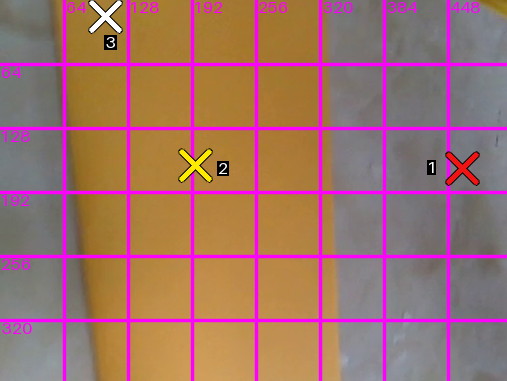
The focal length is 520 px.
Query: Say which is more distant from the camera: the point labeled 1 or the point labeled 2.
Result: That's the point labeled 1.
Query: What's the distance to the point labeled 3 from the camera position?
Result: It's roughly 13.4 centimetres from the lens.
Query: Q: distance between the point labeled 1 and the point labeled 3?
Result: Around 19.6 centimetres, point to point.
